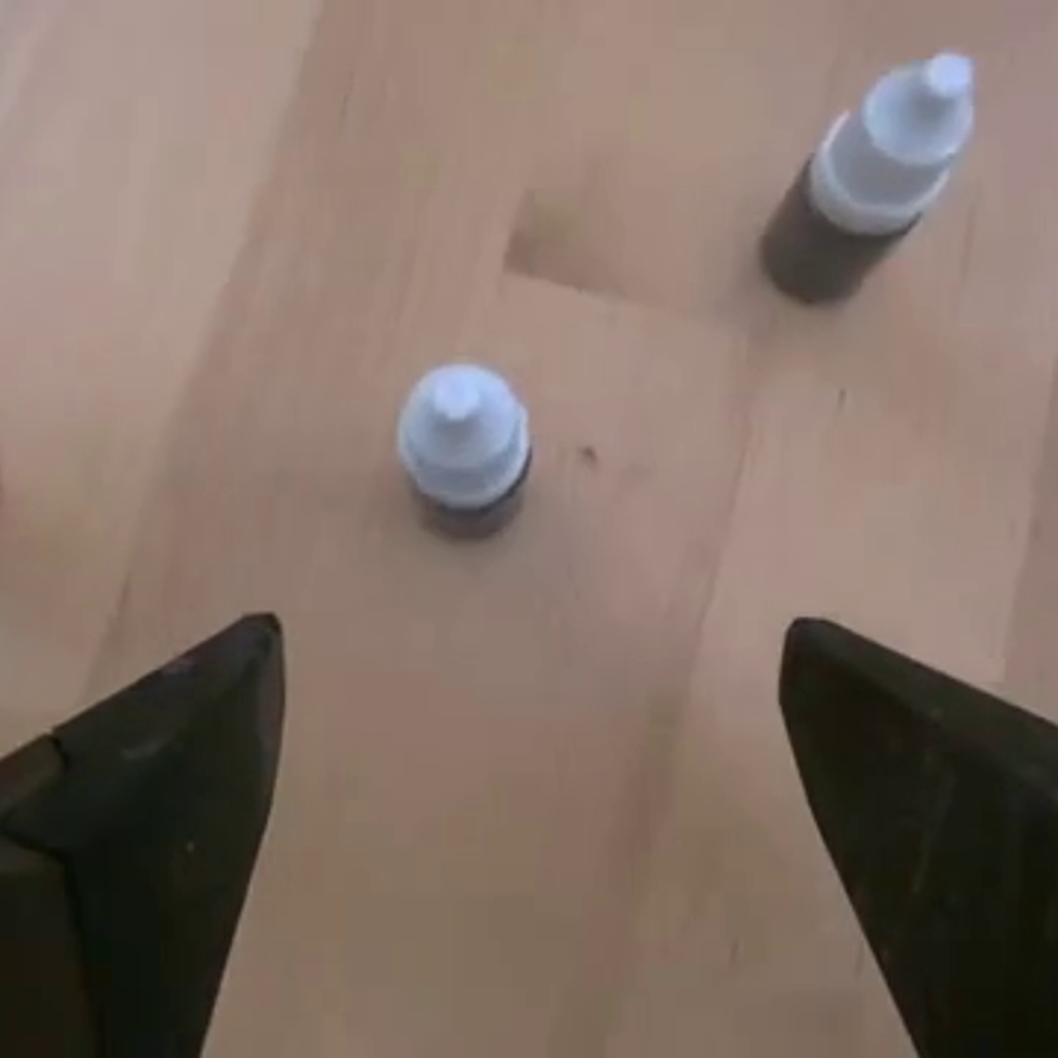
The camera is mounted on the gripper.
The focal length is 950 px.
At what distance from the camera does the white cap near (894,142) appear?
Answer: 122 mm
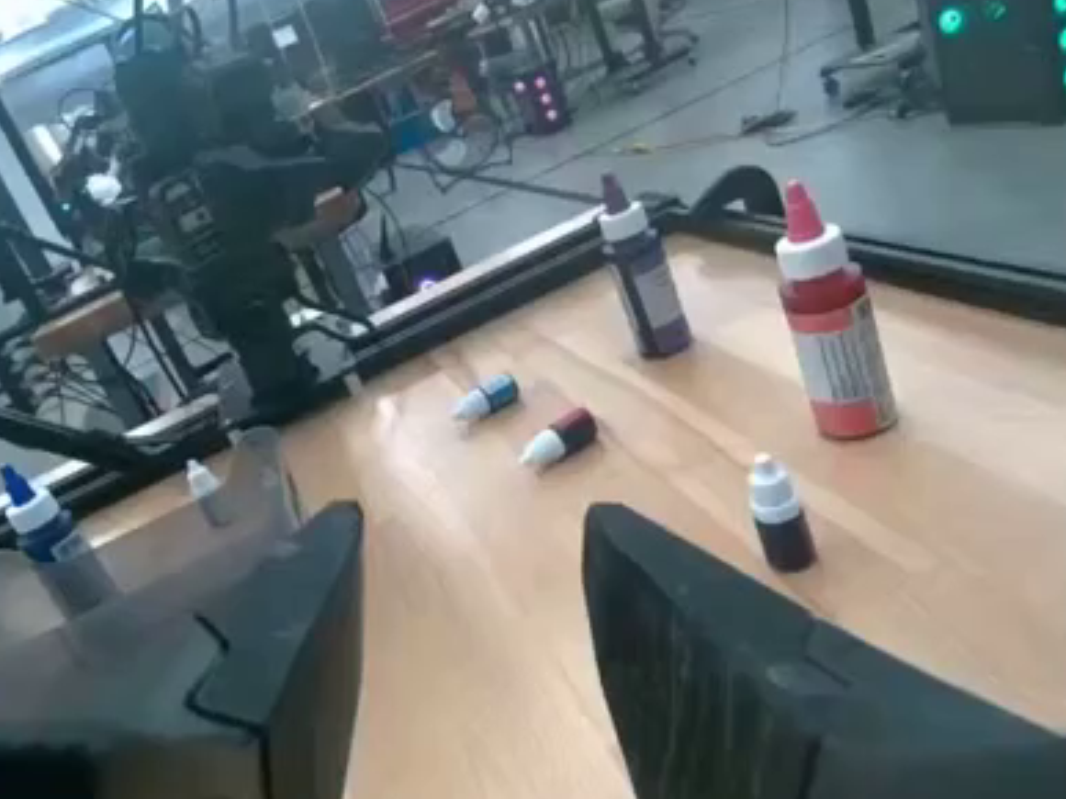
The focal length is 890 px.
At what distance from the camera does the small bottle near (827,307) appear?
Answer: 381 mm
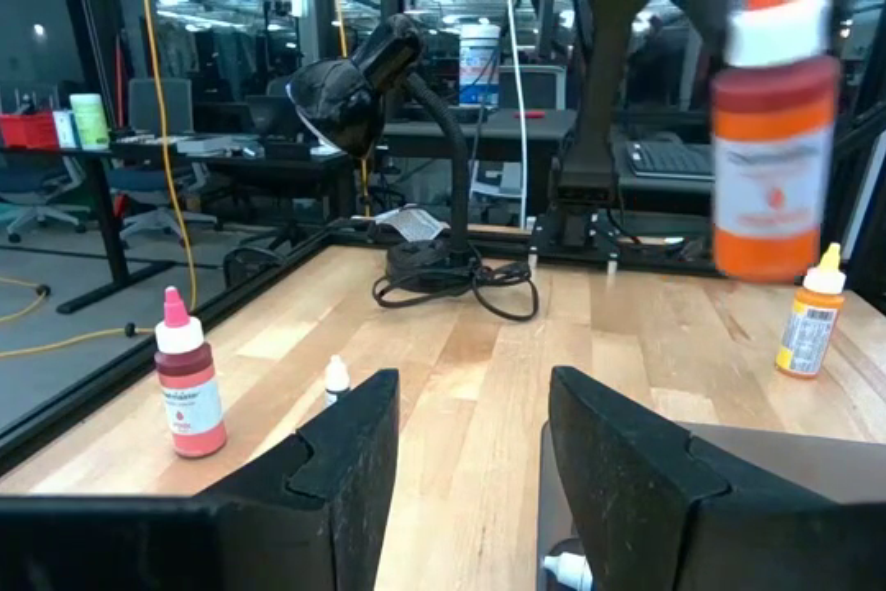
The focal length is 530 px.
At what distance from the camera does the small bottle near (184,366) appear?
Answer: 340 mm
